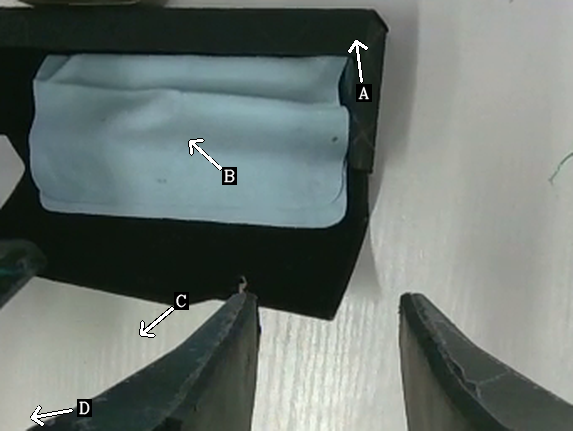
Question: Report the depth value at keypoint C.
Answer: 27.8cm

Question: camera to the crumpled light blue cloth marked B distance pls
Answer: 26.2cm

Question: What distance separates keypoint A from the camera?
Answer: 20.9cm

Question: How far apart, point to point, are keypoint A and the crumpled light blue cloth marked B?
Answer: 8.4cm

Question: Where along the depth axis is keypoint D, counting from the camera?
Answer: 30.0cm

